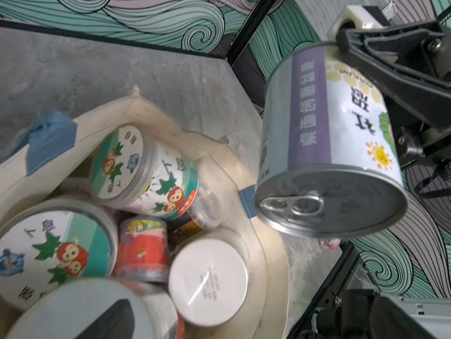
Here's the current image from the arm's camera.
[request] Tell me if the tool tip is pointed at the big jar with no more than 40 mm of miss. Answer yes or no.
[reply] No
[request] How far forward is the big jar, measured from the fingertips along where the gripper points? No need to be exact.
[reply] In the gripper's forward direction, the gap from the tips to the big jar measures 39 mm.
